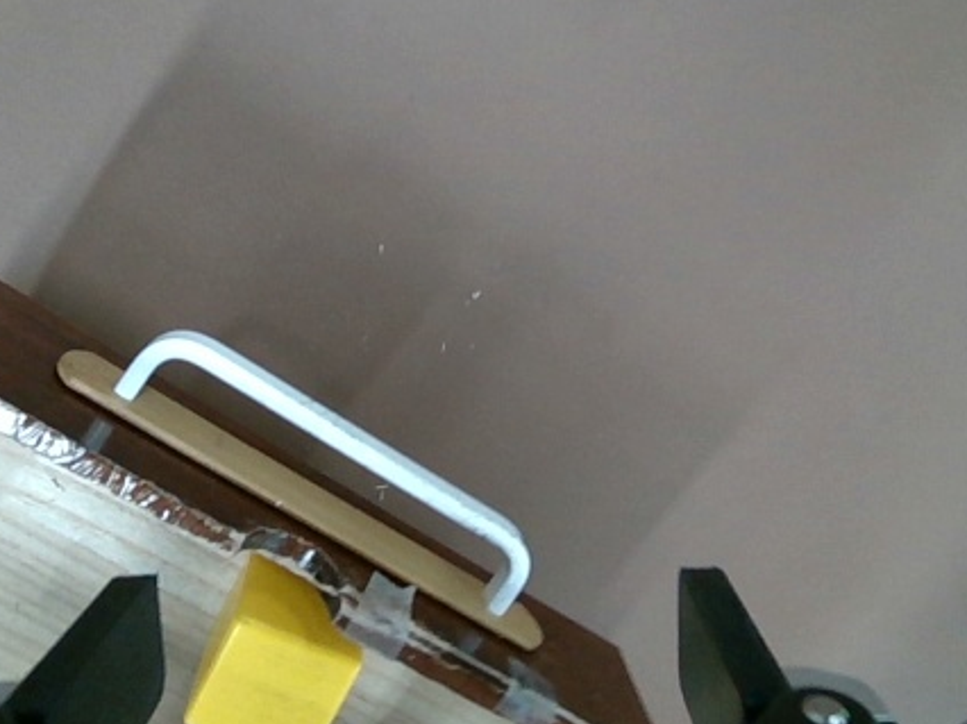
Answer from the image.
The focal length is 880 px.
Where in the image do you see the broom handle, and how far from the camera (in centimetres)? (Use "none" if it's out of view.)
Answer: none
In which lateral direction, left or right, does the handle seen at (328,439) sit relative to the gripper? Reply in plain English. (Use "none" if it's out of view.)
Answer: The handle seen at (328,439) lies to the gripper's left.
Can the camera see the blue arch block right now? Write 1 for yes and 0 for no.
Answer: 0
